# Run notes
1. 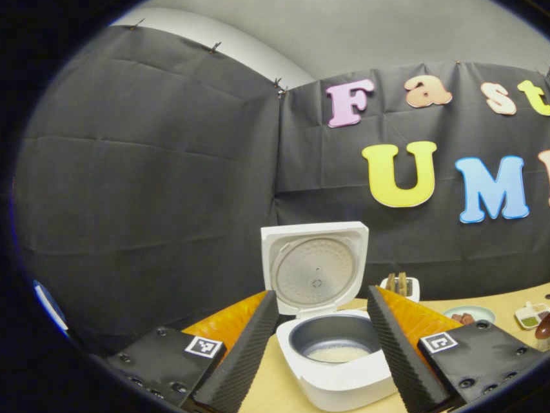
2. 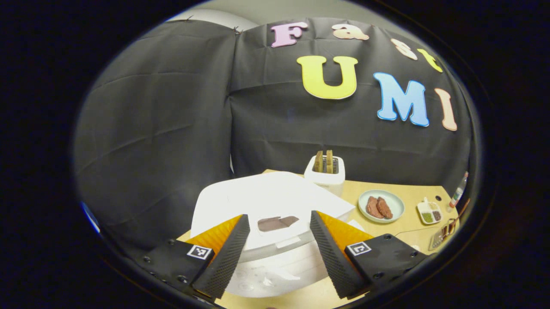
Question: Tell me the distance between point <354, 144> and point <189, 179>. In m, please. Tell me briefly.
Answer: My estimate is 1.04 m.

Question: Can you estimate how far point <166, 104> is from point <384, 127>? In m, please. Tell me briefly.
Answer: About 1.20 m apart.

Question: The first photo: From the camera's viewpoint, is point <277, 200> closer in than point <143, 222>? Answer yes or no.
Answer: no

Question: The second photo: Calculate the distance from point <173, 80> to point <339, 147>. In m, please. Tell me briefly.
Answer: Around 1.08 m.

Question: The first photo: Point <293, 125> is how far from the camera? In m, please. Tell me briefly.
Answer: It's 1.27 m away.

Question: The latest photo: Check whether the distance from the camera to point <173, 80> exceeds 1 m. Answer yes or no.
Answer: no

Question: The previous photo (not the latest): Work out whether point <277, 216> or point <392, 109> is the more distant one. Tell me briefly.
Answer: Point <277, 216> is farther.

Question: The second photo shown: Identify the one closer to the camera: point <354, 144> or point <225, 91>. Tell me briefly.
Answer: It's point <354, 144>.

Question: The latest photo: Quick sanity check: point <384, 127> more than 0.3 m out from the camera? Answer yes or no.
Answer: yes

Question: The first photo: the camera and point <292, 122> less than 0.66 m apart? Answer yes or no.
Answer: no

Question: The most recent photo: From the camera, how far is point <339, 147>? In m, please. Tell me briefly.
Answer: Somewhere near 0.71 m.

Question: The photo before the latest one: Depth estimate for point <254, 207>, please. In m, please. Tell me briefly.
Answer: Roughly 1.14 m from the viewpoint.

